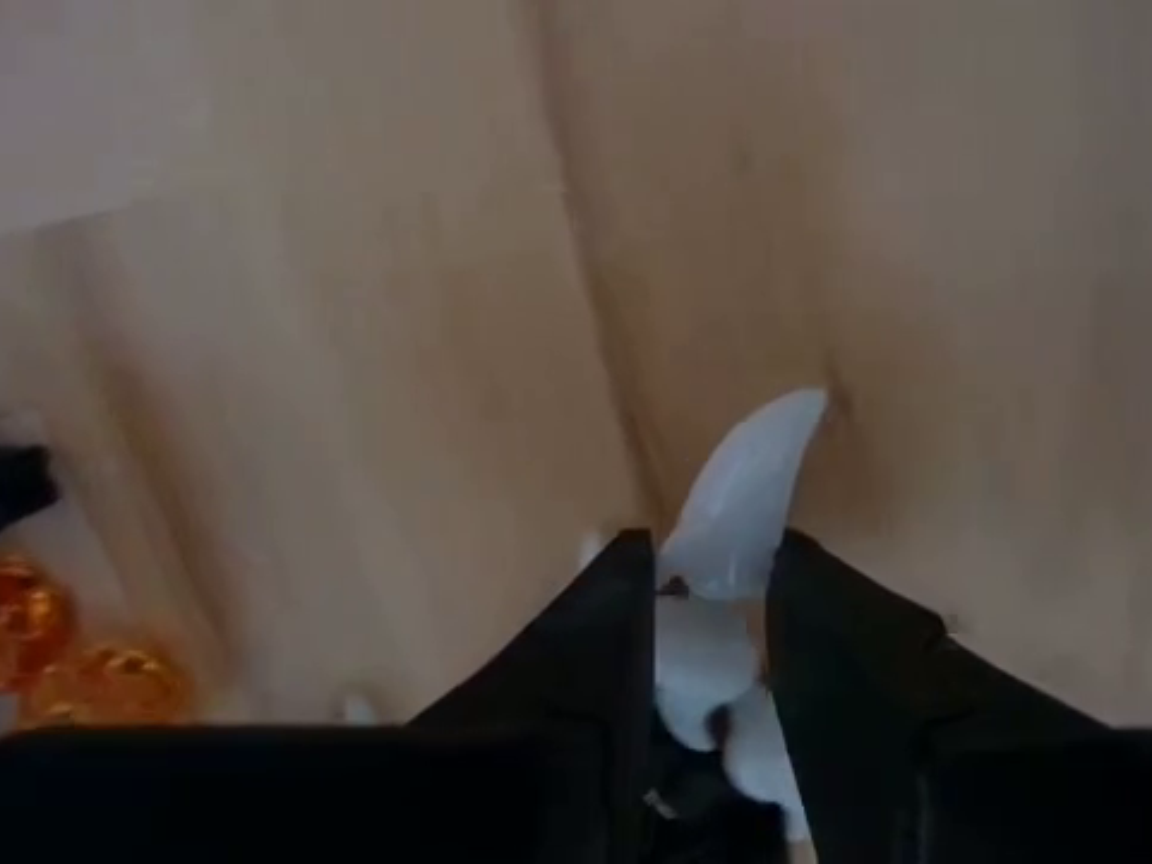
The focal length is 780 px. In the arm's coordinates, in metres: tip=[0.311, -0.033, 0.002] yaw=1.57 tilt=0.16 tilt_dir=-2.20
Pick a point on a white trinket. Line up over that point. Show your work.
White trinket: pixel (740, 490)
Spot straight below the gripper: (728, 575)
Offset right in the image ≈ 0.001 m
Offset up in the image ≈ 0.012 m
Image right, in the arm's axes = (cos(yaw), sin(yaw)) = (cos(1.57), sin(1.57)) = (0.001, 1.000)
Image up, in the arm's axes = (-sin(yaw), cos(yaw)) = (-1.000, 0.001)
Move = offset right * image right + offset up * image up = 0.001 * (0.001, 1.000) + 0.012 * (-1.000, 0.001) = (-0.012, 0.001) m
Goal = tip + move = (0.311, -0.033) + (-0.012, 0.001) = (0.299, -0.032) m
Length of the move = sqrt((-0.012)^2 + 0.001^2) = 0.012 m
Lined up before the move (within 0.02 m)? 0.012 < 0.02, so yes
